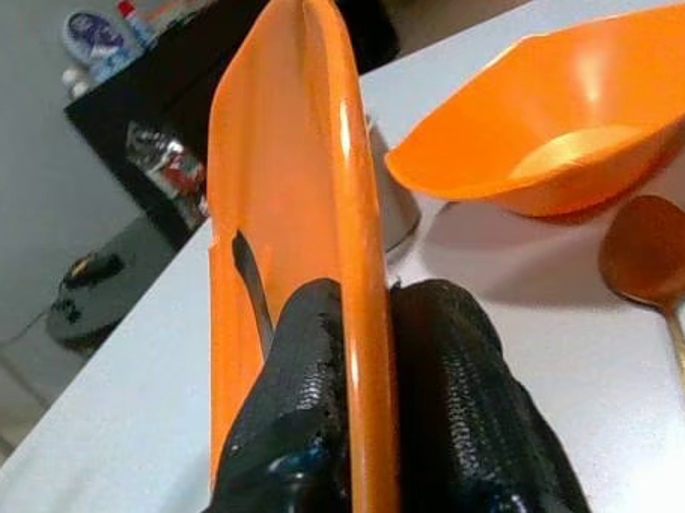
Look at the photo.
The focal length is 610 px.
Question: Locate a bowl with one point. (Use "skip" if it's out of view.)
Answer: (571, 115)

